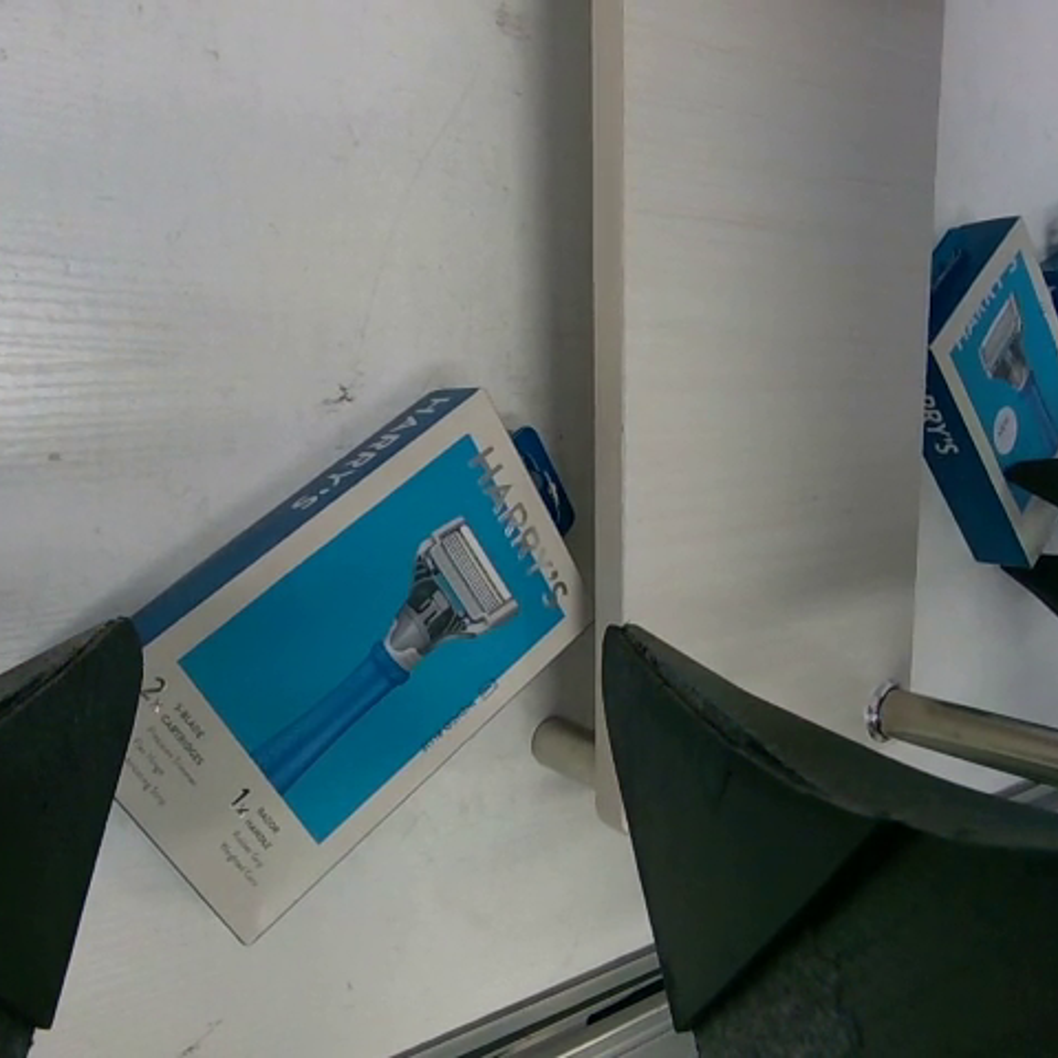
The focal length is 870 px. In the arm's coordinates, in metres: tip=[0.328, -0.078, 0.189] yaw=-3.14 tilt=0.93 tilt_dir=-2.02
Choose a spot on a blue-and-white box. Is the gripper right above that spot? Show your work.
Blue-and-white box: pixel (327, 660)
Going straight down, the gripper lands at: (141, 551)
Offset right in the image ≈ 0.057 m
Offset up in the image ≈ -0.037 m
Image right, in the arm's axes = (cos(yaw), sin(yaw)) = (cos(-3.14), sin(-3.14)) = (-1.000, -0.002)
Image up, in the arm's axes = (-sin(yaw), cos(yaw)) = (0.002, -1.000)
Move = offset right * image right + offset up * image up = 0.057 * (-1.000, -0.002) + (-0.037) * (0.002, -1.000) = (-0.057, 0.037) m
Goal = tip + move = (0.328, -0.078) + (-0.057, 0.037) = (0.271, -0.041) m
Length of the move = sqrt((-0.057)^2 + 0.037^2) = 0.068 m
Lined up (within 0.02 m)? 0.068 >= 0.02, so no
